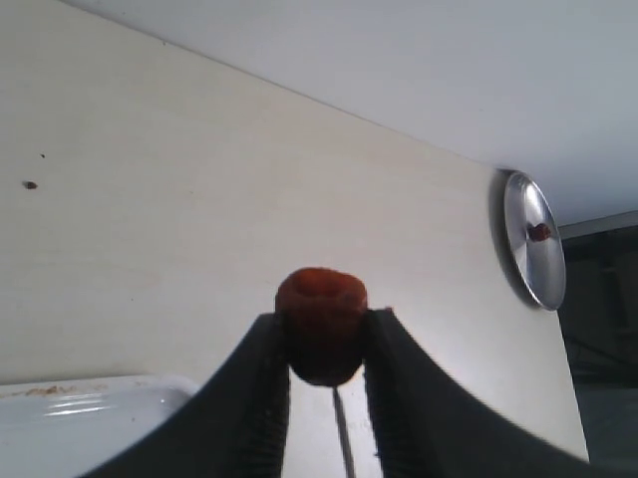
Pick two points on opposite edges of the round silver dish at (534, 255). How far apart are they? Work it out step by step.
Real span ≈ 21.3 cm
Edge pixels: (516, 171), (551, 310)
Span in pixels = √((551 - 516)² + (310 - 171)²) = 143 px
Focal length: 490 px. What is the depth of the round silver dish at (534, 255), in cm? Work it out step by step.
Depth = focal length · real span / span in pixels = 490 · 21.3 / 143 = 73.0 cm
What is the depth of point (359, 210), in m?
0.454
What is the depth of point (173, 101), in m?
0.325
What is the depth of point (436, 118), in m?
0.519
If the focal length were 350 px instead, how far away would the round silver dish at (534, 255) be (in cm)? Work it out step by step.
Depth = focal length · real span / span in pixels = 350 · 21.3 / 143 = 52.1 cm
